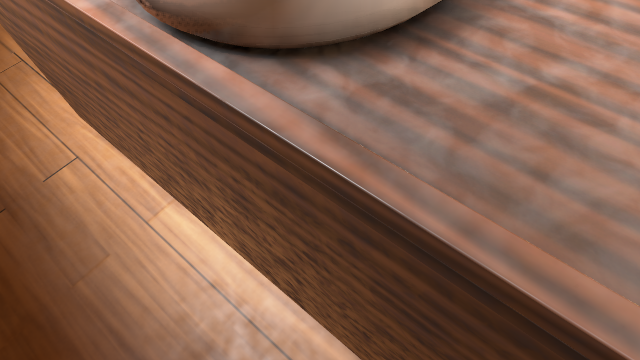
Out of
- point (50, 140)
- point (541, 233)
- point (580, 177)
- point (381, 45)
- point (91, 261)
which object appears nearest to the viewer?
point (541, 233)

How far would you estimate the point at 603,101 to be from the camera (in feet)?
1.173

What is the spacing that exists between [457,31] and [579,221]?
0.812ft

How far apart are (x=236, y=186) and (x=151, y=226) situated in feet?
2.669

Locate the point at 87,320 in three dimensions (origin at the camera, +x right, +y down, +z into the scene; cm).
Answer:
(-65.1, 39.4, 106.5)

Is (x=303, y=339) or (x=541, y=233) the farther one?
(x=303, y=339)

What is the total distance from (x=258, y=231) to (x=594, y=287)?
500mm

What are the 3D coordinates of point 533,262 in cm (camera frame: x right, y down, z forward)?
(13.8, 5.3, 24.6)

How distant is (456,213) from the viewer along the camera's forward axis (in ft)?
0.886

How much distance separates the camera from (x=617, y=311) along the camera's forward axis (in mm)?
226

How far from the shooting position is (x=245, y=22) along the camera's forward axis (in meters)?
0.387

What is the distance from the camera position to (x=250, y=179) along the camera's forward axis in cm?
46.9

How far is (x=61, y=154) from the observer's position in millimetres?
1423

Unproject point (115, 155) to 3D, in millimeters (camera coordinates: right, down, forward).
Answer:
(-753, -90, 1401)

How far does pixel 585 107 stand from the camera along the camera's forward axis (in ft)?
1.165

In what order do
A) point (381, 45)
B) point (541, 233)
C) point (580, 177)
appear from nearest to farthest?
point (541, 233) < point (580, 177) < point (381, 45)

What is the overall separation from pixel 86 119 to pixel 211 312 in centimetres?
78.6

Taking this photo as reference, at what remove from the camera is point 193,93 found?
0.391 metres

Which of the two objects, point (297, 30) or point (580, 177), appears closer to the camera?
point (580, 177)

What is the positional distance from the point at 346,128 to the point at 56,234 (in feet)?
4.114

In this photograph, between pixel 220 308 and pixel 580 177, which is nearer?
pixel 580 177

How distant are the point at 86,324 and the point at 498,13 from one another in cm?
121.3

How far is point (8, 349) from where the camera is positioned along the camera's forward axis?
1036 millimetres
